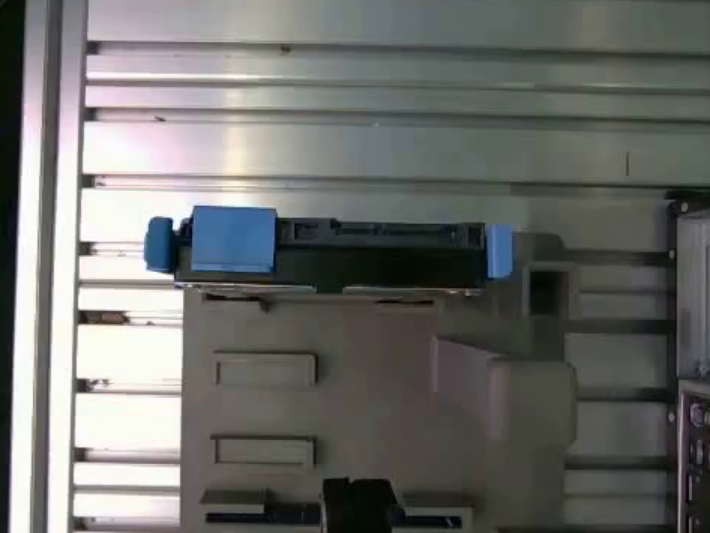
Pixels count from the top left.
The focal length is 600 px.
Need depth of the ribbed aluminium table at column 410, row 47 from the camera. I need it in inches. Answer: It's about 14.1 inches away.
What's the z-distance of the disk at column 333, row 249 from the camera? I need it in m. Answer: The depth is 0.192 metres.
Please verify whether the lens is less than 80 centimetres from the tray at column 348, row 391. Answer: yes
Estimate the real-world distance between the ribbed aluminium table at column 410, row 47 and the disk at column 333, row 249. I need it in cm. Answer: My estimate is 21.2 centimetres.
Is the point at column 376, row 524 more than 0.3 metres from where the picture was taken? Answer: no
